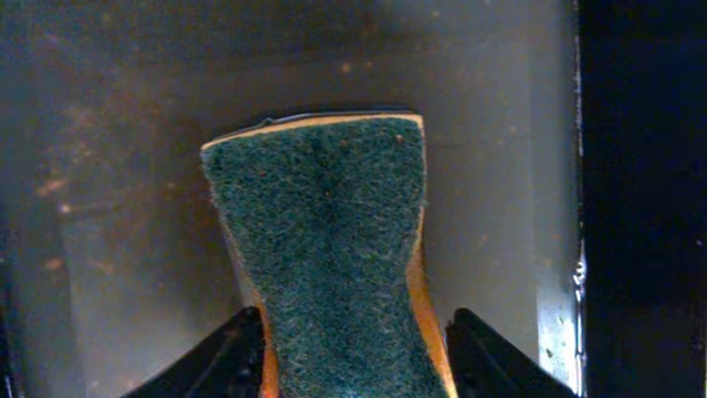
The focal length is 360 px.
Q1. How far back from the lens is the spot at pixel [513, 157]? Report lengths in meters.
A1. 0.112 meters.

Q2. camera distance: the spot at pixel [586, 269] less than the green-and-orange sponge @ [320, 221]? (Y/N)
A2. N.

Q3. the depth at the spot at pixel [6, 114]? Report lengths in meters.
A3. 0.096 meters.

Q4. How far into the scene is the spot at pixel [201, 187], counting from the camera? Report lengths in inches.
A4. 4.1 inches.

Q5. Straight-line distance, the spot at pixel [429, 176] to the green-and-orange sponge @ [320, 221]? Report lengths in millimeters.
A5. 43 millimeters.

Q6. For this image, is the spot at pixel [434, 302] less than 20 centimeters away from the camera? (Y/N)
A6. Y.

